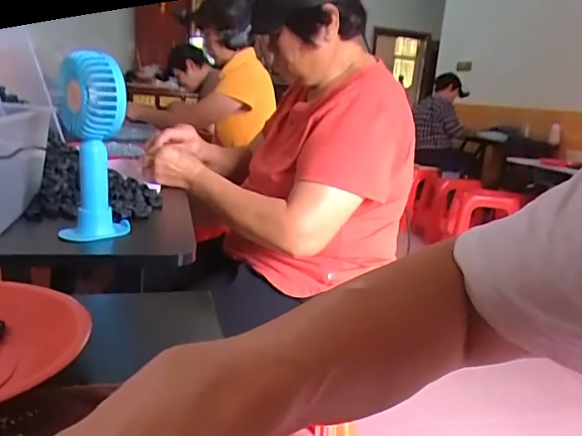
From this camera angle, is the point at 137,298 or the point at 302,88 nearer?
the point at 137,298

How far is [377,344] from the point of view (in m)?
0.265

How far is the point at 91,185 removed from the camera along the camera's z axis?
2.004 feet

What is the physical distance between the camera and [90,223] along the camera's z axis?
0.607 meters

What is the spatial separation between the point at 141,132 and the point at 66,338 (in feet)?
4.284

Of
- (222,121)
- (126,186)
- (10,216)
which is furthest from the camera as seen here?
(222,121)

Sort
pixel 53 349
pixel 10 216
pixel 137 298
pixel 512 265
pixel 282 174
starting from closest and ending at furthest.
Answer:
1. pixel 512 265
2. pixel 53 349
3. pixel 137 298
4. pixel 10 216
5. pixel 282 174

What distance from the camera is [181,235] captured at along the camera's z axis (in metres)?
0.808

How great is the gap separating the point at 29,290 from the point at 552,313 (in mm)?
363

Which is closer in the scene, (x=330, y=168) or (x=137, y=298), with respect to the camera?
(x=137, y=298)

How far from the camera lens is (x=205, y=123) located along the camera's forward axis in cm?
179.7

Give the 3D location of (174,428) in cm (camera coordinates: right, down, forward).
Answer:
(-3.6, 6.5, 15.4)

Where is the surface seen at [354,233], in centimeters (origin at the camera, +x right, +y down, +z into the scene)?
(11.9, 2.9, 93.5)

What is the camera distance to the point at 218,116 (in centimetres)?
171.4

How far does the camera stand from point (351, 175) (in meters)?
0.931

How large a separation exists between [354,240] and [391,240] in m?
0.095

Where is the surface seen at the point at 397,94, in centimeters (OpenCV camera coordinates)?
(19.4, -22.5, 90.3)

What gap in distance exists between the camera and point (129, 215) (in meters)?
0.716

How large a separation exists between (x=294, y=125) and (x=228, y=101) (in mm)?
762

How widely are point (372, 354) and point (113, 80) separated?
457mm

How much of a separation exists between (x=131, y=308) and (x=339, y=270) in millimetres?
538

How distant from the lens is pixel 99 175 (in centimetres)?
61.1

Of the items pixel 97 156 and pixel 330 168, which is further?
pixel 330 168
